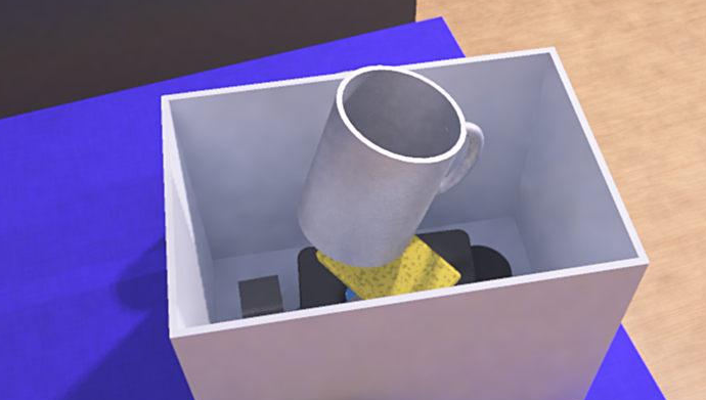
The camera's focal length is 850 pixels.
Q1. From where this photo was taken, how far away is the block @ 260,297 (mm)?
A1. 707 mm

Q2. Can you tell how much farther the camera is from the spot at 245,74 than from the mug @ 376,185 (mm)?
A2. 403 mm

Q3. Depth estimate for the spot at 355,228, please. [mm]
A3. 579 mm

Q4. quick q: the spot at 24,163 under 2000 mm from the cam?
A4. yes

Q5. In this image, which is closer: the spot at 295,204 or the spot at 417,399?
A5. the spot at 417,399

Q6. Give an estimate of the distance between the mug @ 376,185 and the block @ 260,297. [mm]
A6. 205 mm

